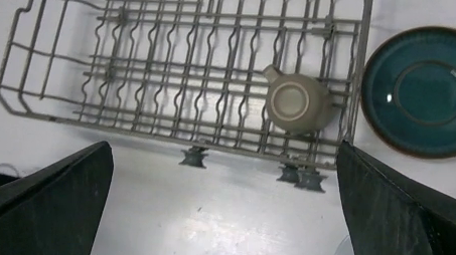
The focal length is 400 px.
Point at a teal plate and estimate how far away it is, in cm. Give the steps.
Pixel: (432, 91)
Edge pixels: (434, 27), (434, 158)
Apparent size = 158 - 27 = 131 px
Real size ~ 13.8 cm
Distance from the camera = focal length * real size / apparent size = 400 * 13.8 / 131 = 42.1 cm
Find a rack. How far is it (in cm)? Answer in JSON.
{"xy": [209, 46], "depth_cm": 50.8}
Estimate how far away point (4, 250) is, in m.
0.08
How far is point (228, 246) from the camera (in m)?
0.46
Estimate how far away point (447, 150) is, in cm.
39.7
